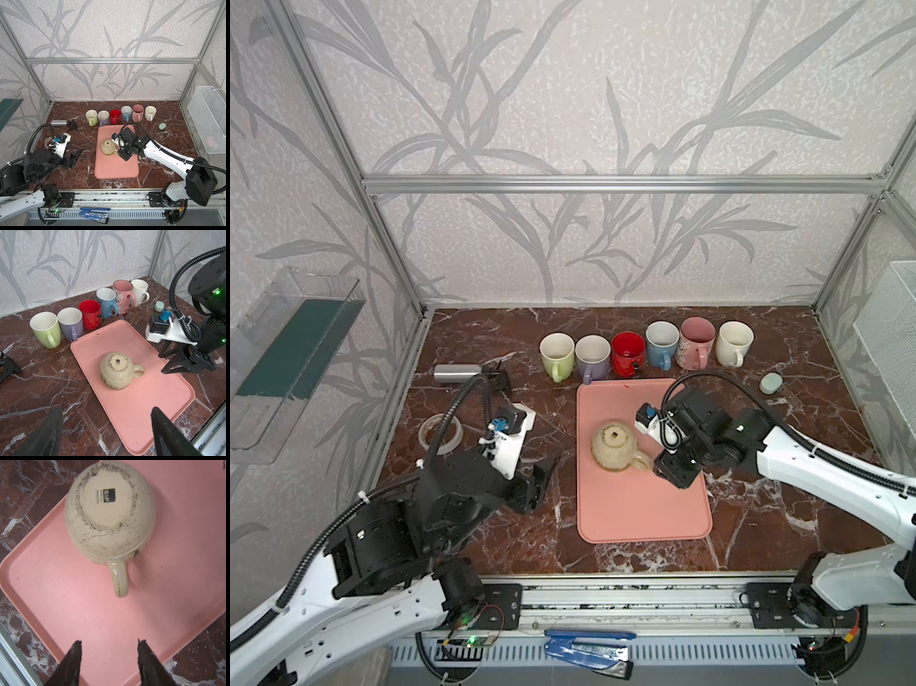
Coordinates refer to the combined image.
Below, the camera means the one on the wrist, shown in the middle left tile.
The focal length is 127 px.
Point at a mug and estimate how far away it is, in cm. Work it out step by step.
Position in the image: (117, 371)
Opposite edges: (109, 353), (130, 383)
Size in the image = sqrt((130 - 109)^2 + (383 - 353)^2) = 37 px
Physical size ≈ 9.6 cm
Distance = focal length * physical size / size in the image = 127 * 9.6 / 37 = 33.0 cm
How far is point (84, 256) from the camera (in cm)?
61.5
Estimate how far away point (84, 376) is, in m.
0.415
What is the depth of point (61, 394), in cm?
37.8
